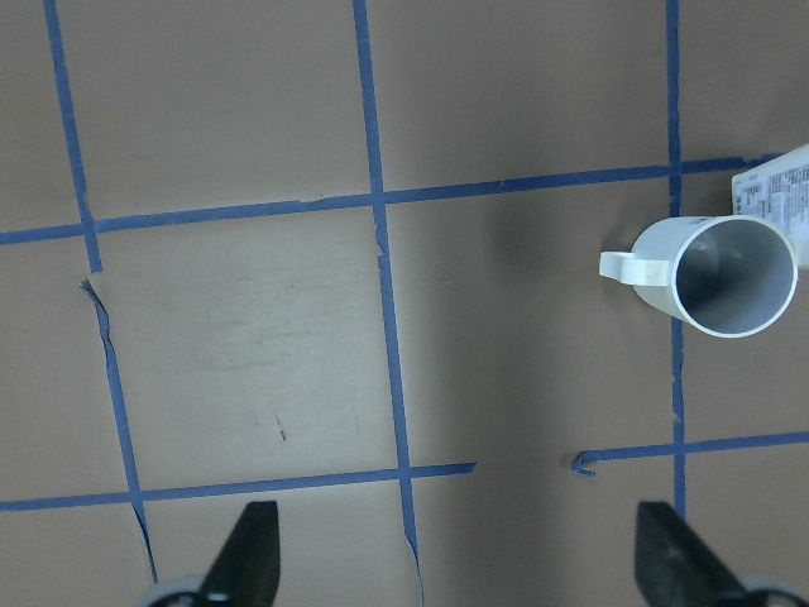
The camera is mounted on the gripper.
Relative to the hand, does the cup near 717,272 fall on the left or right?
right

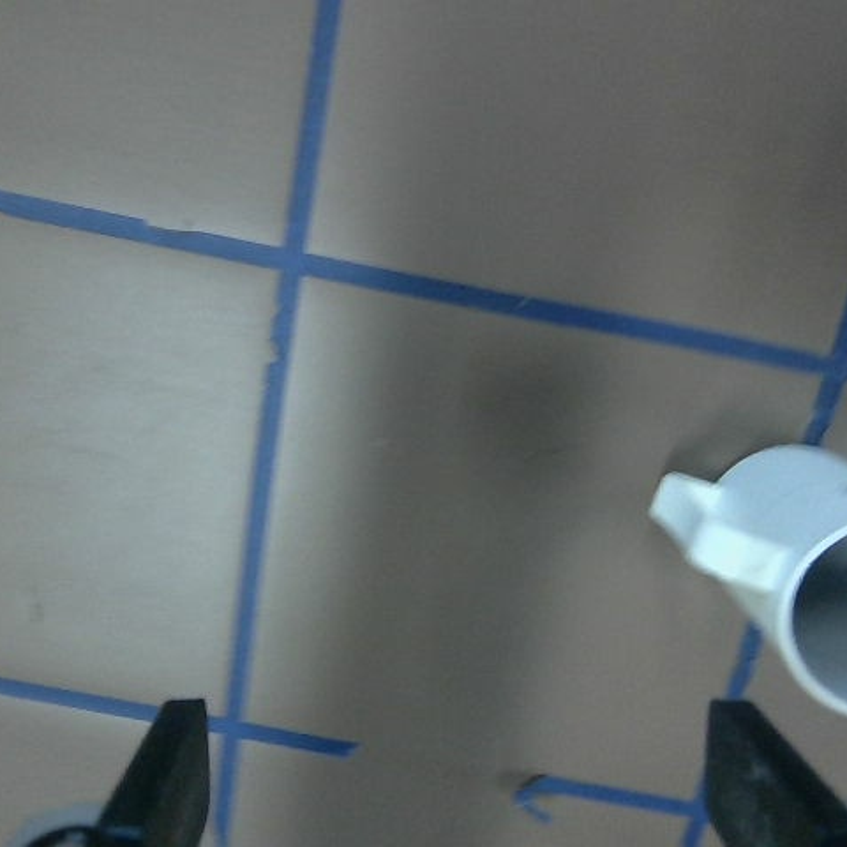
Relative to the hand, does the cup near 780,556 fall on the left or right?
right

